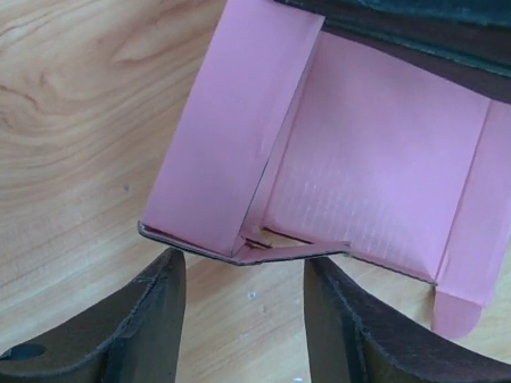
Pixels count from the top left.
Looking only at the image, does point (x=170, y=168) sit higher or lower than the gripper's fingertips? higher
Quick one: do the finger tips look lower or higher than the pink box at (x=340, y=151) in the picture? lower
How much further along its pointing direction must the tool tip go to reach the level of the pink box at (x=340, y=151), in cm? 6.3
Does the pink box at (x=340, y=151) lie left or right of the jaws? right
